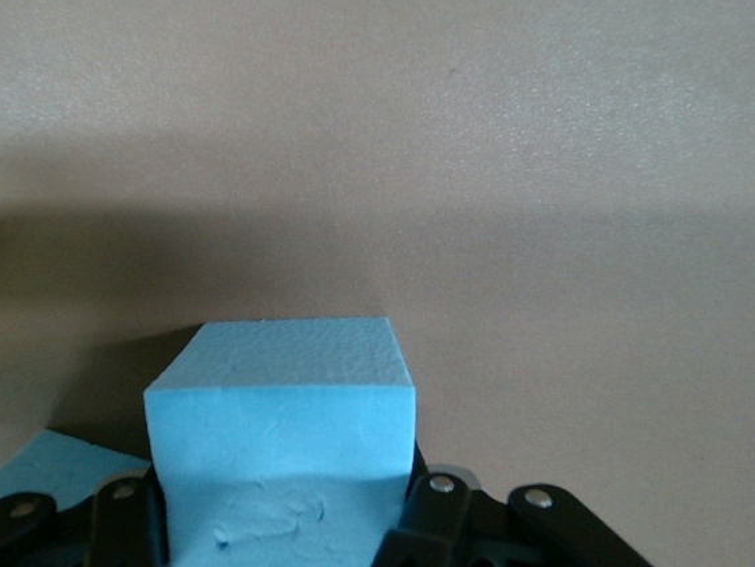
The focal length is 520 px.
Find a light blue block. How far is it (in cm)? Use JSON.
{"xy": [283, 420], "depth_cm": 10.6}
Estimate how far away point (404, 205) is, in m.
0.163
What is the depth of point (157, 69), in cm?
15.8
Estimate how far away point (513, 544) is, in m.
0.102
